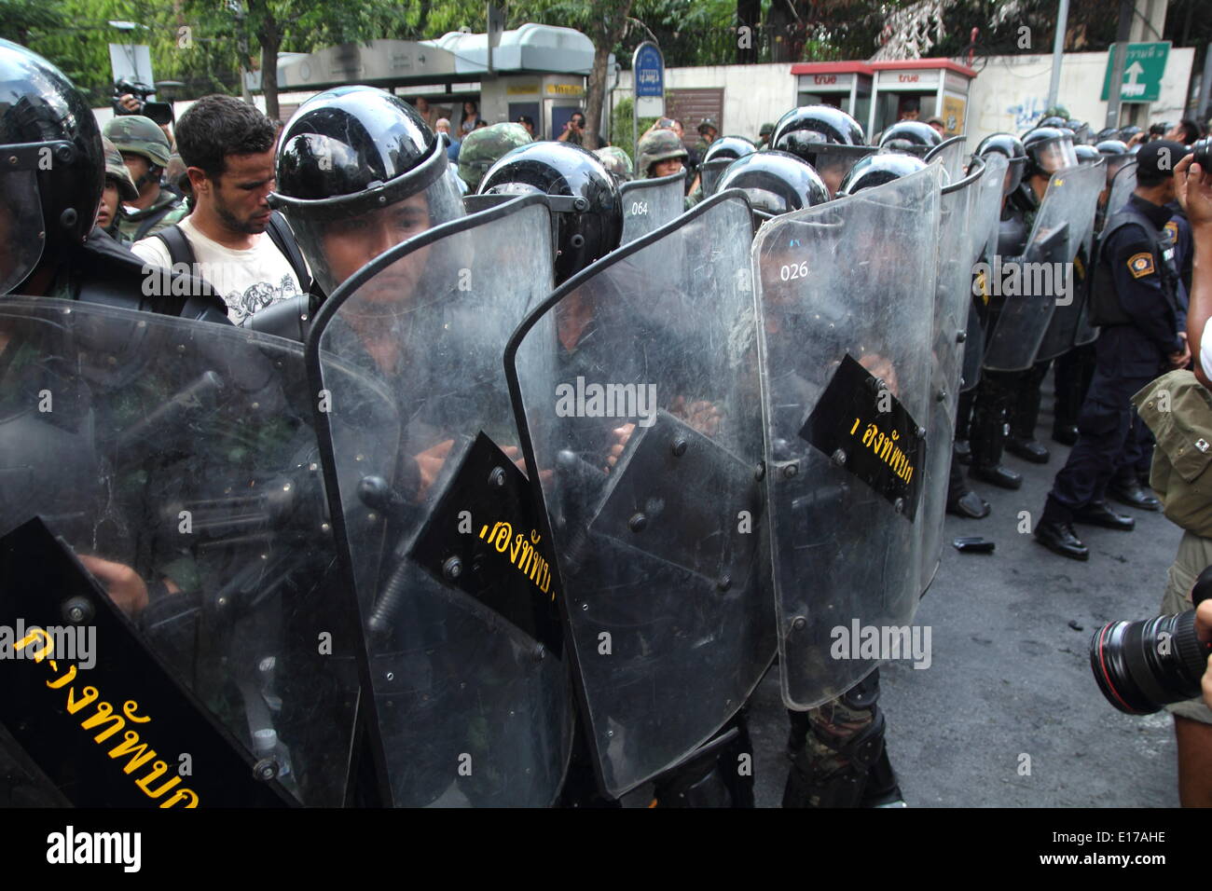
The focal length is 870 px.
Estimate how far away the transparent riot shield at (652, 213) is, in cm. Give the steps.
Endpoints: (684, 171), (619, 245)
True span ≈ 39.2 cm
Span in pixels = sqrt((684 - 619)^2 + (245 - 171)^2) = 98 px
Distance = focal length * true span / span in pixels = 870 * 39.2 / 98 = 348.0 cm
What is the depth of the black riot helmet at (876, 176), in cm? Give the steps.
Endpoints: (837, 193), (926, 163)
True span ≈ 32.4 cm
Span in pixels = sqrt((926 - 837)^2 + (193 - 163)^2) = 94 px
Distance = focal length * true span / span in pixels = 870 * 32.4 / 94 = 299.9 cm
